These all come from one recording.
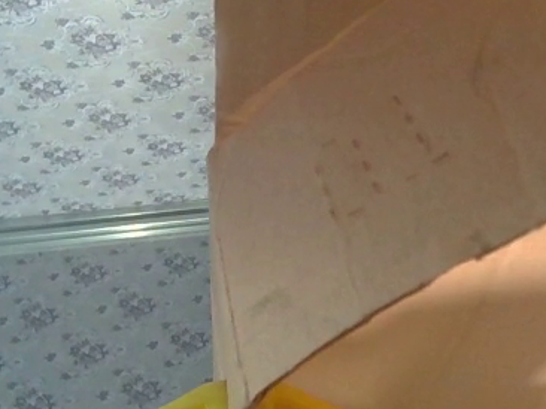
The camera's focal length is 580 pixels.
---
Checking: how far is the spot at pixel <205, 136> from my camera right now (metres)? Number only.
0.735
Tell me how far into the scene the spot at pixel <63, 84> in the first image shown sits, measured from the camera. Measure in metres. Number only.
0.624
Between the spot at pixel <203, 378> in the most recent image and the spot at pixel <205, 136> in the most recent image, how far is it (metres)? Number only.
0.304
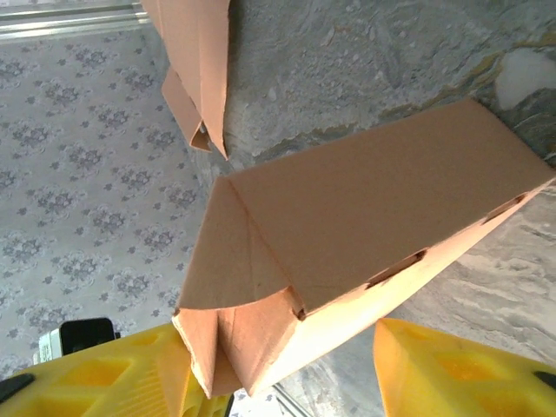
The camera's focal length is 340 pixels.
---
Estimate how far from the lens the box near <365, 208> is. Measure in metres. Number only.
0.089
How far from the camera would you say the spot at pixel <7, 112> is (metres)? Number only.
0.545
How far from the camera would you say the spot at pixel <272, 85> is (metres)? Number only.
0.256
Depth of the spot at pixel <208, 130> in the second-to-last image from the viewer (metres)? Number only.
0.728
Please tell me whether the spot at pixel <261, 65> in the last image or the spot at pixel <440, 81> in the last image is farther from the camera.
spot at pixel <261, 65> in the last image
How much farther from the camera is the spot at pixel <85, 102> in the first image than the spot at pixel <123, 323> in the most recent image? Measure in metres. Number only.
0.092
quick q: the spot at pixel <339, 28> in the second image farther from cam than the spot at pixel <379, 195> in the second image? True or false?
True.
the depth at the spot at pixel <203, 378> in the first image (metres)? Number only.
0.729
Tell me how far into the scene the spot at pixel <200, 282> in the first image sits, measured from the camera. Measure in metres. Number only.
0.807
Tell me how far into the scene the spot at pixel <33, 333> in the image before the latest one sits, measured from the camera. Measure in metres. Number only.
0.744
